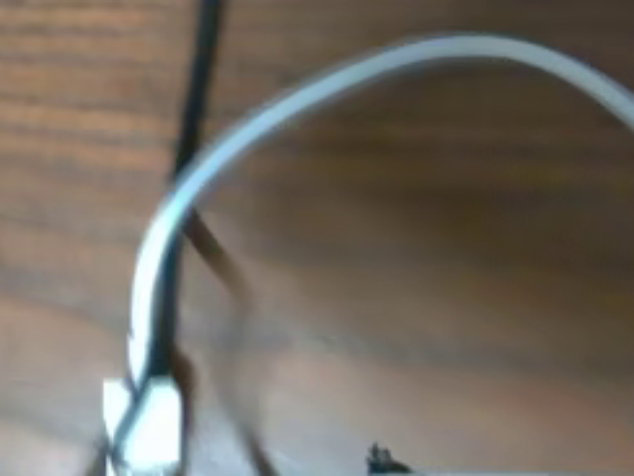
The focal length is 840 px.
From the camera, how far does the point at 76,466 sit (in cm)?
15.8

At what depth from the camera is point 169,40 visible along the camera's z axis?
0.513 ft

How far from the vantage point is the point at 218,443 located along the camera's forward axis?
0.510 feet

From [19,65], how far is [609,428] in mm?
124

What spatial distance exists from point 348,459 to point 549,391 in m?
0.035

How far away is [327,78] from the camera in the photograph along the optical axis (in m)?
0.154

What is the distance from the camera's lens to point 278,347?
0.154 metres

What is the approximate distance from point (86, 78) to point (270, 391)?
6.9cm

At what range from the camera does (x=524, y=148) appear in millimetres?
150

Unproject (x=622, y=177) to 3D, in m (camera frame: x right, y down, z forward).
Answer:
(0.047, -0.010, 0.149)

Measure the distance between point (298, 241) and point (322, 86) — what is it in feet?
0.091

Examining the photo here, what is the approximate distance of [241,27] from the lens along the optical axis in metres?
0.155

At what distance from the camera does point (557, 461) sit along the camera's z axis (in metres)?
0.150

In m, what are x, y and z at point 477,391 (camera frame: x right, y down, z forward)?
(0.026, 0.026, 0.151)

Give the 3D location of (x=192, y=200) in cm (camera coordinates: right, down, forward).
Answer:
(-2.3, -0.7, 15.6)

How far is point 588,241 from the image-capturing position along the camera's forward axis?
149 mm

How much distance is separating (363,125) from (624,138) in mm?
41

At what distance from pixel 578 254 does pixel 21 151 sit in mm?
102
